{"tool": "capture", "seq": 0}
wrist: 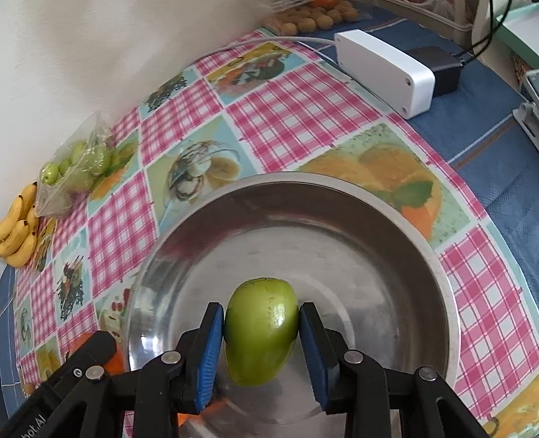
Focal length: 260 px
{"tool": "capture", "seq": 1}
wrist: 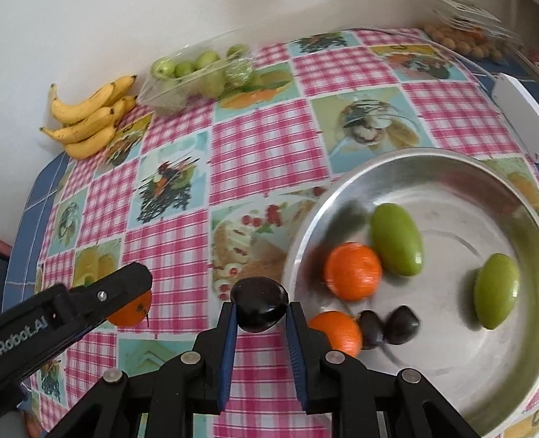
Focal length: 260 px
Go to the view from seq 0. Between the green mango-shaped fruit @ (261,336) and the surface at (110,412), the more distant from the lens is the green mango-shaped fruit @ (261,336).
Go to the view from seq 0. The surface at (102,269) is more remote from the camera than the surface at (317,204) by 8 centimetres.
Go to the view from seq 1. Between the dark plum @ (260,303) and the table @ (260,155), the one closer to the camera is the dark plum.
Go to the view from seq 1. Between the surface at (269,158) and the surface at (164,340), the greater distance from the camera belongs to the surface at (269,158).
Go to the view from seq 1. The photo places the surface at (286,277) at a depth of 17 centimetres.
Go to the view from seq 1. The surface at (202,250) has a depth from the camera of 24 centimetres.
